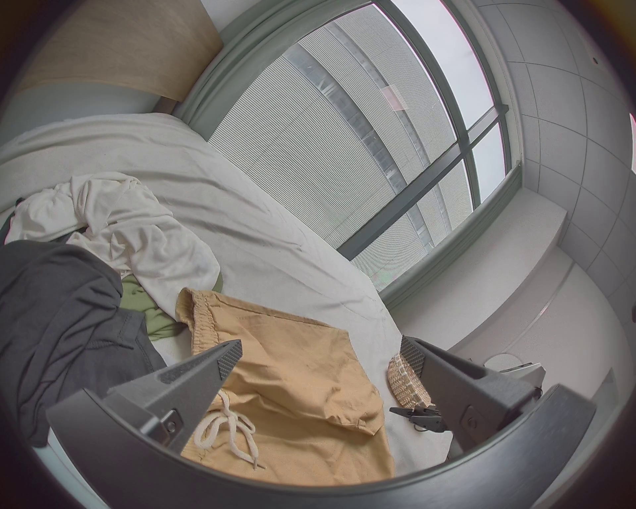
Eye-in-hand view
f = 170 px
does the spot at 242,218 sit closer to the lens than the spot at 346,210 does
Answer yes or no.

yes

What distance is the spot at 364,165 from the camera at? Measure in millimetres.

1162 mm

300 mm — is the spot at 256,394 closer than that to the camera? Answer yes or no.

yes

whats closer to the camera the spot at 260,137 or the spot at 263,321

the spot at 263,321

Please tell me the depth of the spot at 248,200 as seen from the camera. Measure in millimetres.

657 mm

